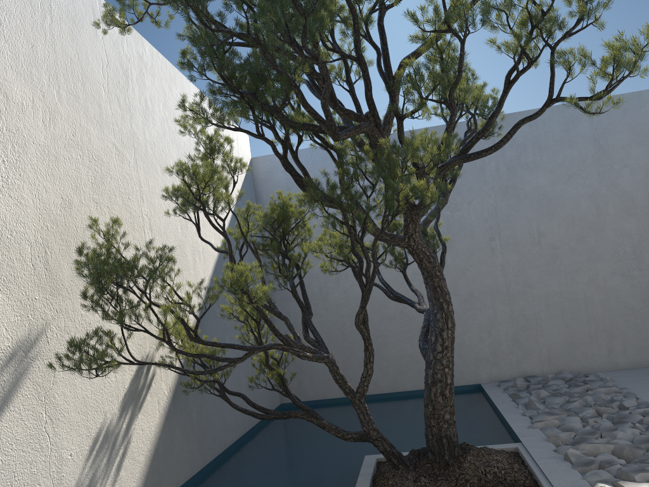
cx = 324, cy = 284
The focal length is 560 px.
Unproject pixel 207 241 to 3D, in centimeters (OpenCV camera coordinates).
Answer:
(-69, -25, 333)

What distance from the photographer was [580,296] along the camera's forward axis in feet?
18.7

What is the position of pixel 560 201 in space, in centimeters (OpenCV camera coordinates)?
(242, -84, 574)

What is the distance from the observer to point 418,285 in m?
5.96

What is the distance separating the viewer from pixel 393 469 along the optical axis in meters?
3.17

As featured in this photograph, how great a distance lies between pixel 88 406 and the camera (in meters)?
2.69

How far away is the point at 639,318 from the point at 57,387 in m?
5.34

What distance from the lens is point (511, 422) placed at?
407 centimetres

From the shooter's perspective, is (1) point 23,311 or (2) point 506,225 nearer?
(1) point 23,311

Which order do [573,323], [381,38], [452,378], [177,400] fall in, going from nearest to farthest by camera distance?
[381,38] < [452,378] < [177,400] < [573,323]

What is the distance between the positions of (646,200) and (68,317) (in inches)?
214

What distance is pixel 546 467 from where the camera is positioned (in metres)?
3.02

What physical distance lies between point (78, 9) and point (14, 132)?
3.52 ft

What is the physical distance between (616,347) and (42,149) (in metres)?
5.36

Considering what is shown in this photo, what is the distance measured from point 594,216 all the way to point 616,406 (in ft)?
7.60

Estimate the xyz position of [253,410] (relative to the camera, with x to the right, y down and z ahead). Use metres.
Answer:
(-0.65, 1.17, 5.19)

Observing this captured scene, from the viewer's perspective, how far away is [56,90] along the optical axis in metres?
2.77

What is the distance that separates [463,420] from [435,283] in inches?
73.7

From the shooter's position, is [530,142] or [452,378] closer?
[452,378]

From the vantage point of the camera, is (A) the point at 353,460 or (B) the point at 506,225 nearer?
(A) the point at 353,460

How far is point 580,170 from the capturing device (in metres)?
5.72

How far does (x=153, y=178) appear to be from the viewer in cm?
373

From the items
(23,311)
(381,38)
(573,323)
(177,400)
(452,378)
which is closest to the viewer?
(23,311)
